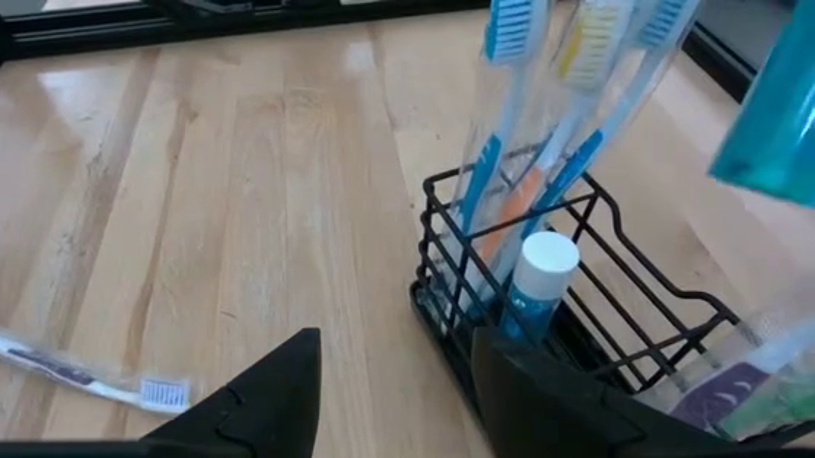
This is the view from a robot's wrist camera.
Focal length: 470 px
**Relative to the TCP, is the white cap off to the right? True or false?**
True

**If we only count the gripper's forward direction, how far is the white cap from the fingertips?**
Still 8.2 centimetres.

